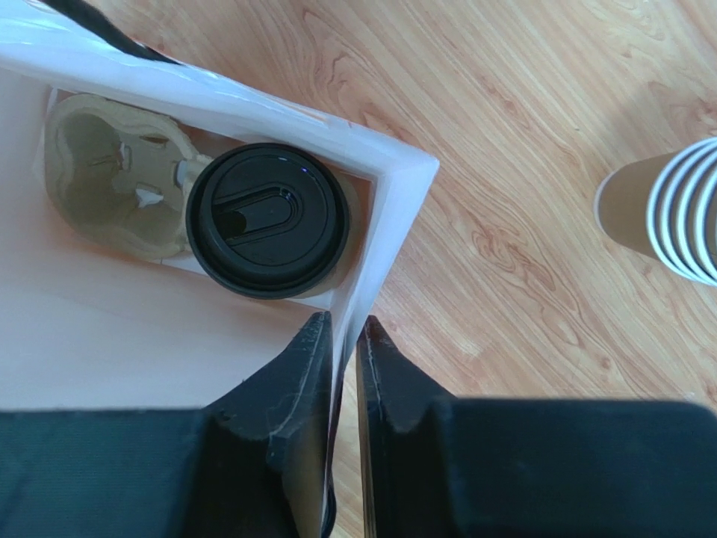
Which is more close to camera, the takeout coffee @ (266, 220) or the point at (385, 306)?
The takeout coffee @ (266, 220) sits closer.
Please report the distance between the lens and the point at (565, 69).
Roughly 14.5 inches.
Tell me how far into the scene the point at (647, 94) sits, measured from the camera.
Somewhere near 14.7 inches.
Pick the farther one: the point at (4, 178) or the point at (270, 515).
The point at (4, 178) is farther.
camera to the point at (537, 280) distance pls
It's roughly 15.5 inches from the lens.
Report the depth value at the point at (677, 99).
Estimated at 14.8 inches.
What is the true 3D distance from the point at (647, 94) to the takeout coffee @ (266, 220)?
About 13.1 inches.
